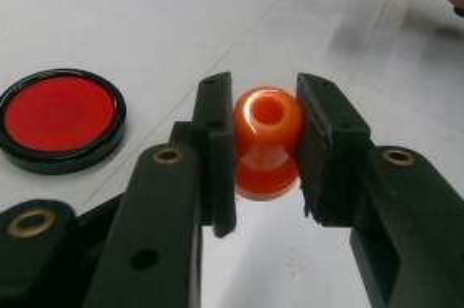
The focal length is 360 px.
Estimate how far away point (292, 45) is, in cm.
29.5
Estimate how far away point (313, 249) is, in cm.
18.5
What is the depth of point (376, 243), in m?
0.077
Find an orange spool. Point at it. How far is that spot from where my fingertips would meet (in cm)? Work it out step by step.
Where the fingertips would meet: at (255, 122), depth ≈ 10.8 cm
Orange spool: at (266, 108), depth ≈ 9.9 cm
Ahead = object depth - fingertip depth = 9.9 - 10.8 = -0.9 cm
Right of the fingertips ≈ 0.3 cm
Down from the fingertips ≈ -0.3 cm
Distance = √(ahead² + right² + down²) = √((-0.9)² + 0.3² + (-0.3)²) = 1.0 cm
